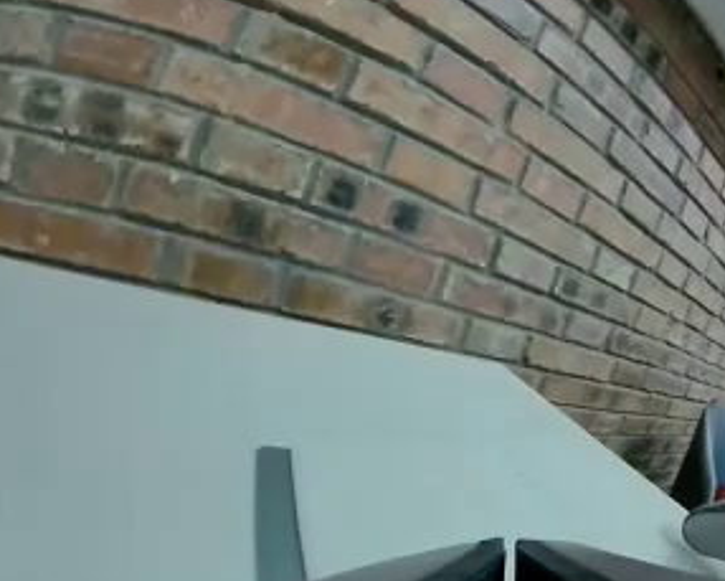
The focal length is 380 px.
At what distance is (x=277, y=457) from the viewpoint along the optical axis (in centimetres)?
20.9

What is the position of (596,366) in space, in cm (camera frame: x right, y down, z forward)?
(42.9, 13.5, 61.0)

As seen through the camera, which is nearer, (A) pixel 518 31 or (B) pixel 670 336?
(A) pixel 518 31

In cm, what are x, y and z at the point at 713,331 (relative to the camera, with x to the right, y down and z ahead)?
(87.3, 7.2, 69.7)

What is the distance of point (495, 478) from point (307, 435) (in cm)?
13.0

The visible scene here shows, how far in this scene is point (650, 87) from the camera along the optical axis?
48.7cm

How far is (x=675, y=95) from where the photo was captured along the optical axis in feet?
1.64

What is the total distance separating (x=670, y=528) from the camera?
0.19m

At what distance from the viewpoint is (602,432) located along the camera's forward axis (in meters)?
0.67

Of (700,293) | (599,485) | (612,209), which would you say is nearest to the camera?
(599,485)

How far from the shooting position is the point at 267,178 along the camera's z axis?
423 millimetres

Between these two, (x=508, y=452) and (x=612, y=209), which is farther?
(x=612, y=209)

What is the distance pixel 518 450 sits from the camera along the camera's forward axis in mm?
282

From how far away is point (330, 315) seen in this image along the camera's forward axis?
47.5cm

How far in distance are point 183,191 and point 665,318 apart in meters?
0.85

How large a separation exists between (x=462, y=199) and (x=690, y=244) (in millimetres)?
544

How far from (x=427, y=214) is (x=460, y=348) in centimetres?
19.3

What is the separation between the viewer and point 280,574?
13.3cm

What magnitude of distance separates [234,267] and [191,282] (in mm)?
48

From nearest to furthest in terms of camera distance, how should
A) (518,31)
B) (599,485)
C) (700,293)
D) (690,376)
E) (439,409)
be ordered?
1. (599,485)
2. (439,409)
3. (518,31)
4. (700,293)
5. (690,376)

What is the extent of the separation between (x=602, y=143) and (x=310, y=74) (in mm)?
414

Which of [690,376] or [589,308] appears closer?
[589,308]

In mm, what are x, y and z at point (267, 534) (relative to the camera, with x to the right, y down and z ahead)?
(-47, 101, 153)
